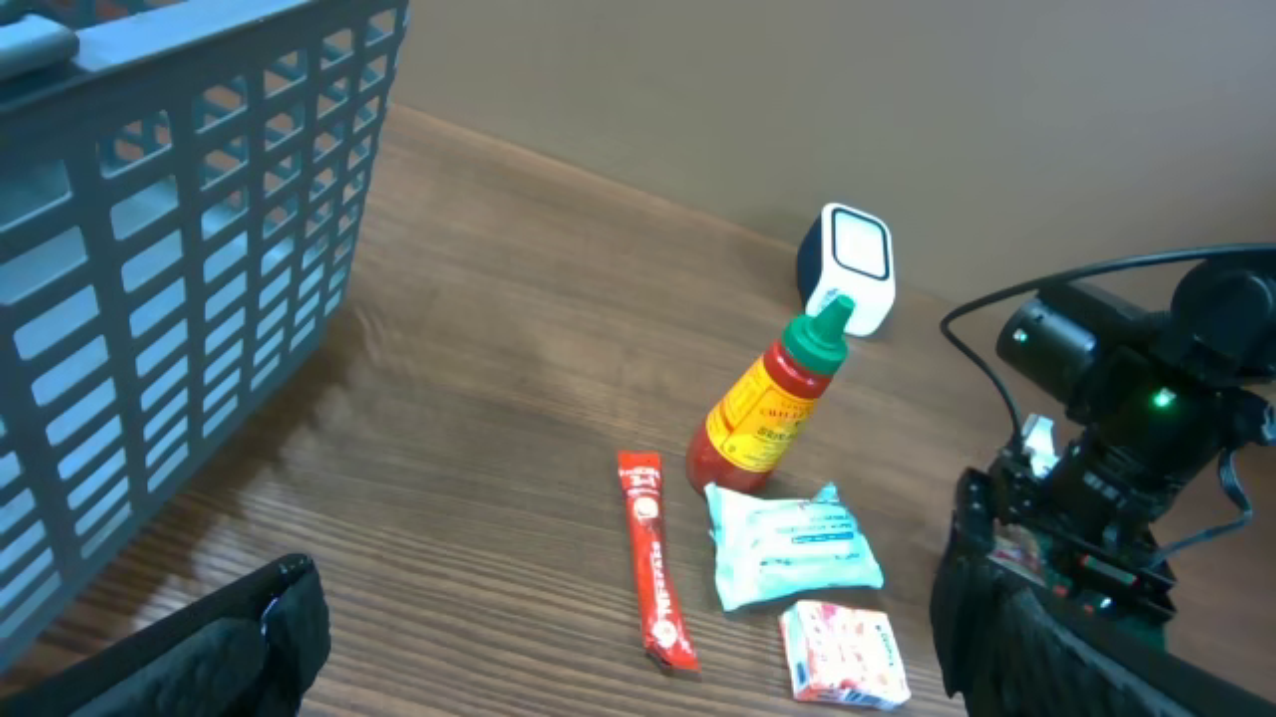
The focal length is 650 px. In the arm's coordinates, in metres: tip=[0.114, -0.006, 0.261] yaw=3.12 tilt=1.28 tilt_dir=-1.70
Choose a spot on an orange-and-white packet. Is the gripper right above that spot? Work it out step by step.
Orange-and-white packet: pixel (840, 638)
Where the gripper would land: below the picture
Gap right in the picture ≈ 0.229 m
Gap up in the picture ≈ 0.127 m
Picture right, in the arm's axes = (cos(yaw), sin(yaw)) = (cos(3.12), sin(3.12)) = (-1.000, 0.022)
Picture up, in the arm's axes = (-sin(yaw), cos(yaw)) = (-0.022, -1.000)
Move = gap right · picture right + gap up · picture up = 0.229 · (-1.000, 0.022) + 0.127 · (-0.022, -1.000) = (-0.232, -0.122) m
Goal = tip + move = (0.114, -0.006) + (-0.232, -0.122) = (-0.118, -0.128) m
Distance to move = √((-0.232)² + (-0.122)²) = 0.262 m
Lined up (within 0.02 m)? 0.262 ≥ 0.02, so no
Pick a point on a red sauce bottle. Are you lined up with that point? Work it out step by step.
Red sauce bottle: pixel (754, 421)
Where the gripper would land: below the picture
Gap right in the picture ≈ 0.154 m
Gap up in the picture ≈ 0.238 m
Picture right, in the arm's axes = (cos(yaw), sin(yaw)) = (cos(3.12), sin(3.12)) = (-1.000, 0.022)
Picture up, in the arm's axes = (-sin(yaw), cos(yaw)) = (-0.022, -1.000)
Move = gap right · picture right + gap up · picture up = 0.154 · (-1.000, 0.022) + 0.238 · (-0.022, -1.000) = (-0.159, -0.235) m
Goal = tip + move = (0.114, -0.006) + (-0.159, -0.235) = (-0.045, -0.241) m
Distance to move = √((-0.159)² + (-0.235)²) = 0.284 m
Lined up (within 0.02 m)? 0.284 ≥ 0.02, so no
